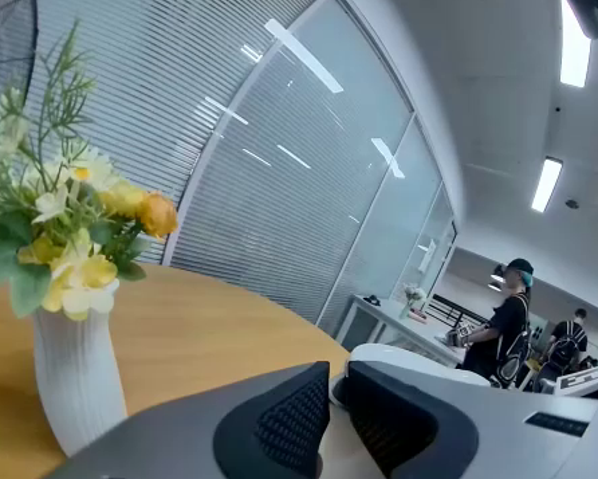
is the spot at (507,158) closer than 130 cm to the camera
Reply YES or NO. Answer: NO
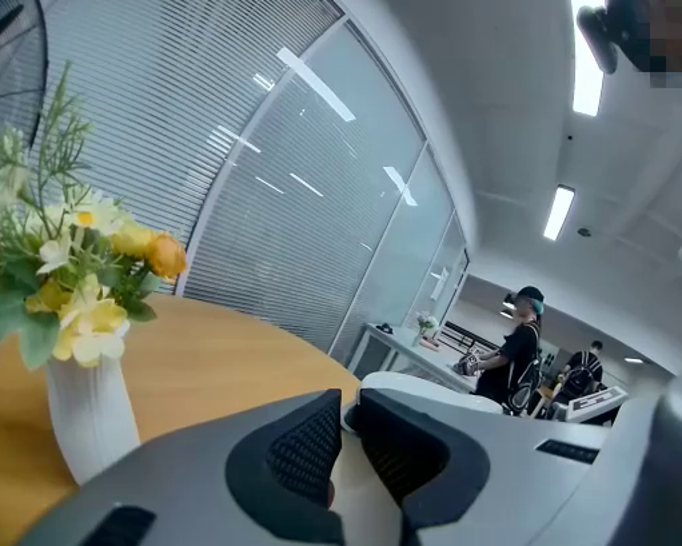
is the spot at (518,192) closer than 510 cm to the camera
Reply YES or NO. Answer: YES
